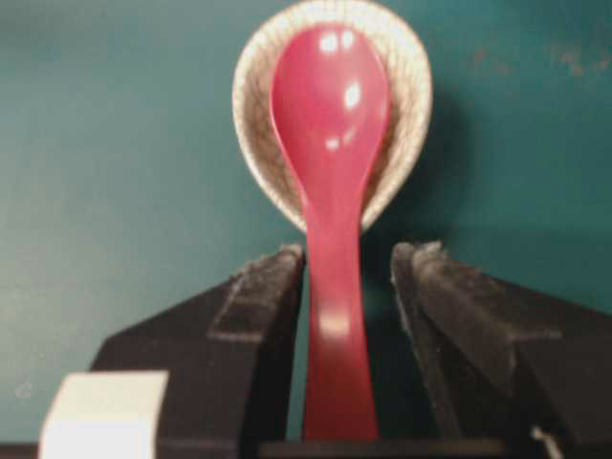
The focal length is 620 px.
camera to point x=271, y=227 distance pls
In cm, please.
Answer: I'd estimate 19.9 cm.
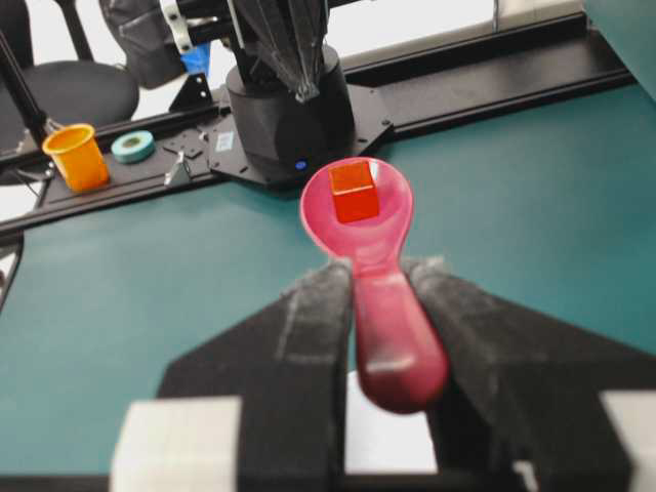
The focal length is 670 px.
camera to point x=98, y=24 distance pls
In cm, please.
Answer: I'd estimate 278.7 cm.
